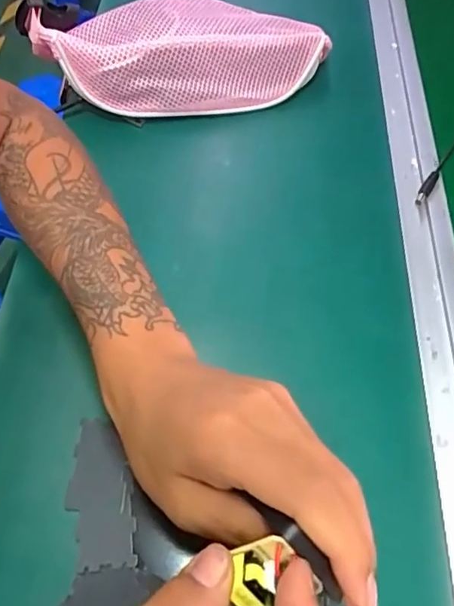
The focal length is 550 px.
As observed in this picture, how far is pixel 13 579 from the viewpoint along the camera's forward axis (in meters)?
0.33

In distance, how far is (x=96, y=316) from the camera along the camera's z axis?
1.092 feet

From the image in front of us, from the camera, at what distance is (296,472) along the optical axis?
246 millimetres

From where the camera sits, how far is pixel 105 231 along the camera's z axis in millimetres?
360

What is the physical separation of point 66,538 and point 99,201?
204mm

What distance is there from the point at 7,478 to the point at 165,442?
13.4 centimetres

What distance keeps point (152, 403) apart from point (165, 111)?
293 mm

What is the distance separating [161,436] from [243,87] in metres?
0.34

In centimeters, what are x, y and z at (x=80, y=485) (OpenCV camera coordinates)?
(-8.9, 10.7, 35.3)

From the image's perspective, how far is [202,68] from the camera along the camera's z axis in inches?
18.53

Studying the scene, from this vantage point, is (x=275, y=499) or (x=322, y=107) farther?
(x=322, y=107)

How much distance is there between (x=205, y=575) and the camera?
235 millimetres

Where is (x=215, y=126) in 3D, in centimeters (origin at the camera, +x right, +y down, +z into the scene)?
(-1.0, -16.3, 49.4)

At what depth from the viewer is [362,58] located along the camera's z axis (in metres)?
0.51

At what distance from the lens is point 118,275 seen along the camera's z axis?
13.68 inches

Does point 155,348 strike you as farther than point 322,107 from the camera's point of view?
No

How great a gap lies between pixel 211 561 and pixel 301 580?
34 millimetres

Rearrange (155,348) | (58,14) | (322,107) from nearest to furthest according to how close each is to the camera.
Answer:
(155,348), (58,14), (322,107)

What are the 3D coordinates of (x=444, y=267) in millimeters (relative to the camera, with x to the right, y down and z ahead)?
(157, -28, 422)

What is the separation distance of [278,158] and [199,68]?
0.355 feet

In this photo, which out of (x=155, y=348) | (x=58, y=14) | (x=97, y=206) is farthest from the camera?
(x=58, y=14)

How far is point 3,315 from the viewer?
39.2cm

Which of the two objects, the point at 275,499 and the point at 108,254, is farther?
the point at 108,254
